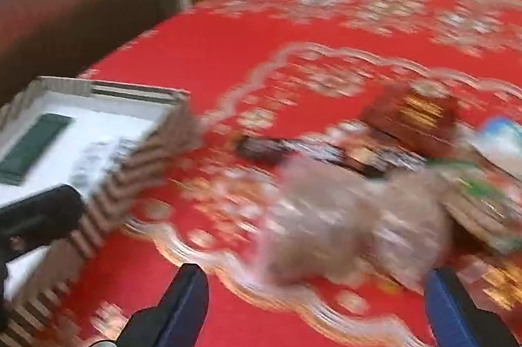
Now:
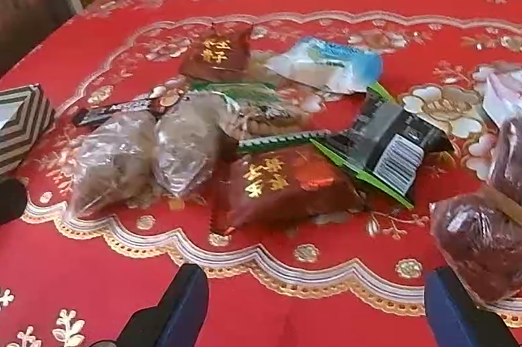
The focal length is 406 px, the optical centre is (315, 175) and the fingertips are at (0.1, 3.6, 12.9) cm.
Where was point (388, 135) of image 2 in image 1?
out of view
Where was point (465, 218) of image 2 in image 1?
out of view
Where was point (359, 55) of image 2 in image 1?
out of view
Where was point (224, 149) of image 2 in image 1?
[455, 242]
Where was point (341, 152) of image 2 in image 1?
out of view
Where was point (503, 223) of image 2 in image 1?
out of view
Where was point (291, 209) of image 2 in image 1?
[518, 315]
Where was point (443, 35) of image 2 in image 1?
out of view
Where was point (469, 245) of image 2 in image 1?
out of view
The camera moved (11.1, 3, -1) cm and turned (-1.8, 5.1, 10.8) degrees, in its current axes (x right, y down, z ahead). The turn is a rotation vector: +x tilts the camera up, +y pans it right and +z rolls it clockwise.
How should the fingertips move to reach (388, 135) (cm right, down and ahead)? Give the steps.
In image 1: out of view, so can't triangulate
Depth ≈ 19.6 cm
Right of the camera = (x - centre x) · depth / focal length = (388 - 315) · 19.6 / 406 = 3.5 cm
Down from the camera = (y - centre y) · depth / focal length = (135 - 175) · 19.6 / 406 = -1.9 cm
From the fingertips = (right, down, depth) - fingertips = (3.5, -1.9, 19.6) - (0.1, 3.6, 12.9) = (3.4, -5.5, 6.7) cm
If I closed now, would that point be between the fingertips? no
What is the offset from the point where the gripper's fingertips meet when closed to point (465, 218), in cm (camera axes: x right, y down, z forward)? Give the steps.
In image 1: out of view, so can't triangulate
Depth ≈ 14.8 cm
Right of the camera ≈ 5.8 cm
Down from the camera ≈ 1.6 cm
From the fingertips = (right, down, depth) - fingertips = (5.8, 1.6, 14.8) - (0.1, 3.6, 12.9) = (5.7, -2.0, 1.9) cm
If I closed now, would that point be between the fingertips? no
